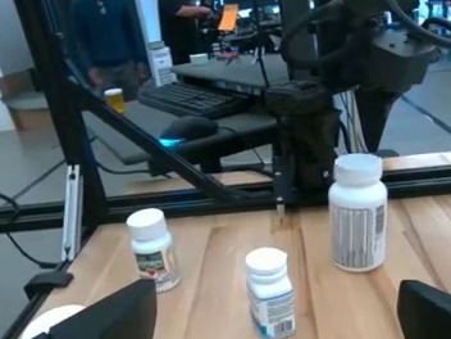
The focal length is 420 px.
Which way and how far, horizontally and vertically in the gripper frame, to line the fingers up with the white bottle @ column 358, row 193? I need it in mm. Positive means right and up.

+114, -73

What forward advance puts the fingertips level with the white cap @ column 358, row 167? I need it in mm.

345

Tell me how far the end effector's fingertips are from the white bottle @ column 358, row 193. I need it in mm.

367

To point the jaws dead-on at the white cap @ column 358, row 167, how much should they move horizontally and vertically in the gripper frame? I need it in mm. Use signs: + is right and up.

+112, -45

